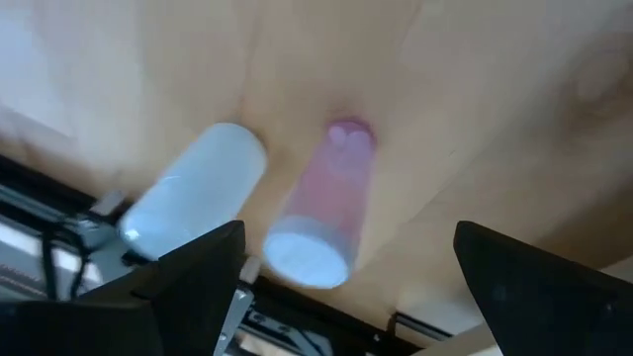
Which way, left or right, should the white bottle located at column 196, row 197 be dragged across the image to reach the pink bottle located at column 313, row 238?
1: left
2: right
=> 2
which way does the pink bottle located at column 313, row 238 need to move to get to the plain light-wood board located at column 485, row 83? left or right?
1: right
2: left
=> 1
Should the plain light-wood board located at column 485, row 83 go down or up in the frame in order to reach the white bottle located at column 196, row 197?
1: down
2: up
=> 1
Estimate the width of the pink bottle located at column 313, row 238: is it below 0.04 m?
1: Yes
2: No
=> 1
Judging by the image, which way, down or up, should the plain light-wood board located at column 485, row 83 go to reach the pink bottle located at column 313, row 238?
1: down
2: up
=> 1
